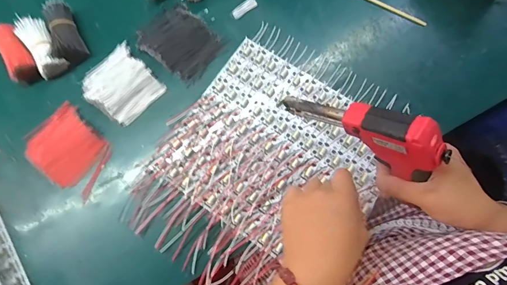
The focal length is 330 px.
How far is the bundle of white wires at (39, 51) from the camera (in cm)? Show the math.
Edges: (17, 14), (56, 77)
Actual size ≈ 11.3 cm
Size in the image = sqrt((56 - 17)^2 + (77 - 14)^2) = 74 px
Distance from the camera = focal length * actual size / size in the image = 330 * 11.3 / 74 = 50.4 cm
